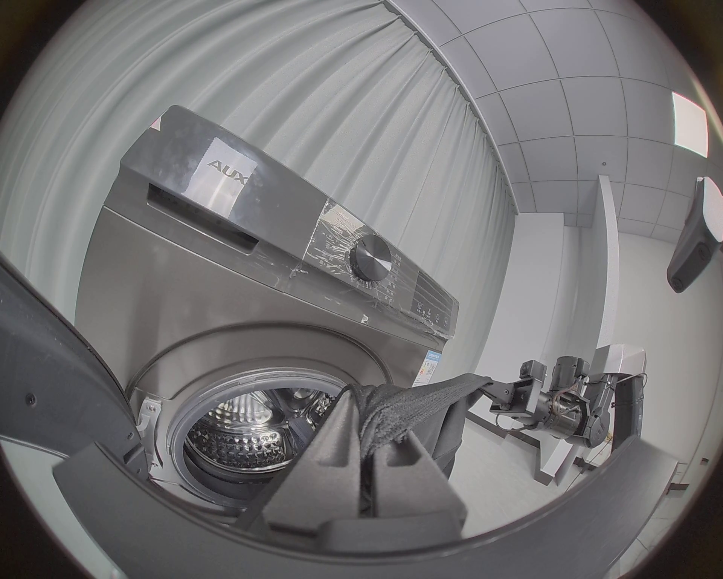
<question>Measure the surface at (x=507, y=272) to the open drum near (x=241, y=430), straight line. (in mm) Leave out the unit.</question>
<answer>2898</answer>
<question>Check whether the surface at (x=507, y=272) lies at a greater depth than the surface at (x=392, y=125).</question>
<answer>yes</answer>
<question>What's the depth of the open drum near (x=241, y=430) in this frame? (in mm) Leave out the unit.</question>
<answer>420</answer>
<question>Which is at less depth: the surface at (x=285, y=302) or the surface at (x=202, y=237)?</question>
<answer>surface at (x=202, y=237)</answer>
